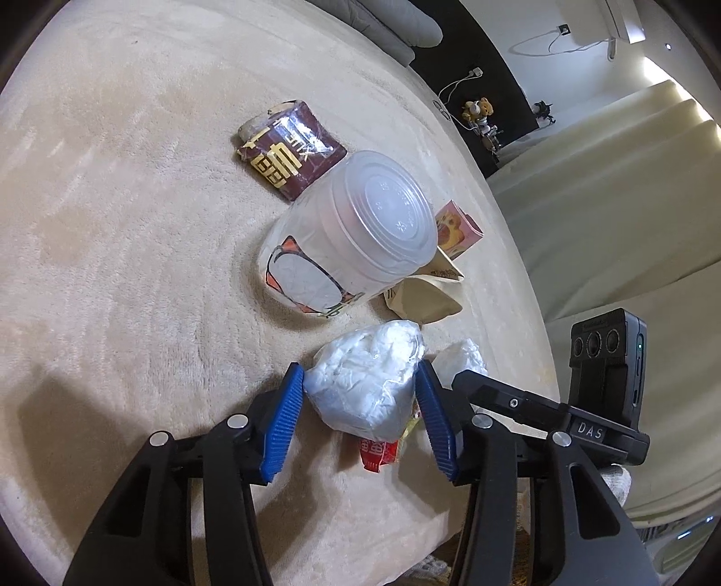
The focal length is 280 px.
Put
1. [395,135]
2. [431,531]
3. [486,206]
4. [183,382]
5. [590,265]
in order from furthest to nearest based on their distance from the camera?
1. [590,265]
2. [486,206]
3. [395,135]
4. [431,531]
5. [183,382]

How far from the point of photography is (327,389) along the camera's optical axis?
0.364ft

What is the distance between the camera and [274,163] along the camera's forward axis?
0.487 ft

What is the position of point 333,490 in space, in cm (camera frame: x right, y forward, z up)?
(-1.6, 12.8, -10.5)

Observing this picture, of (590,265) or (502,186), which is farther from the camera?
(502,186)

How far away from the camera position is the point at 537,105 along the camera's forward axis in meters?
1.521

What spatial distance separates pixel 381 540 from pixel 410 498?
0.133 feet

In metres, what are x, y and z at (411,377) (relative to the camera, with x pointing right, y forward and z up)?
(0.022, 0.117, -0.033)

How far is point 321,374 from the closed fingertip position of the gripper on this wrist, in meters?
0.023

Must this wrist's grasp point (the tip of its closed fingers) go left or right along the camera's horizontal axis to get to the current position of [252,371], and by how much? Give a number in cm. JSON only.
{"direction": "left", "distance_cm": 5.1}

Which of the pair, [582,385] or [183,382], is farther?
[582,385]

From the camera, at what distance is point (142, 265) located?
93mm

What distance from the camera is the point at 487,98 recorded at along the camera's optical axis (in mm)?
1489

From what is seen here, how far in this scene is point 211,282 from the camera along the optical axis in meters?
0.118

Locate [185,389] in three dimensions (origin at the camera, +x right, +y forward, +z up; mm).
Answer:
(-73, 95, -37)

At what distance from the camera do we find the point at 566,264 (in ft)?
4.033

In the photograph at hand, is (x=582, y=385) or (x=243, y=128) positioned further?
(x=582, y=385)

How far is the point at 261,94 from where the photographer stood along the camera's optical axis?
0.168 m

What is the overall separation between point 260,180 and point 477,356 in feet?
0.582

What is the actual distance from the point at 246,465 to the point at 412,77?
1.477 m

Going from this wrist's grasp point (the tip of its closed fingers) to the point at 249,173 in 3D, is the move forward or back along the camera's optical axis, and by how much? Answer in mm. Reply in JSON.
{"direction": "forward", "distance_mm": 20}

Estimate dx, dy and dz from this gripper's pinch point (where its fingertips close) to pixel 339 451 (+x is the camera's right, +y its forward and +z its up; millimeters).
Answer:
(-12, 10, -50)

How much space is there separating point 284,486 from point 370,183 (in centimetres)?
14.4

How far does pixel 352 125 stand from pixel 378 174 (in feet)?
0.646

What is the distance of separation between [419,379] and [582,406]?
172mm

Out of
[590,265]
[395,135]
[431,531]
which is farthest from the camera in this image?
[590,265]

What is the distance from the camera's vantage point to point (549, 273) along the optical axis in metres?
1.296
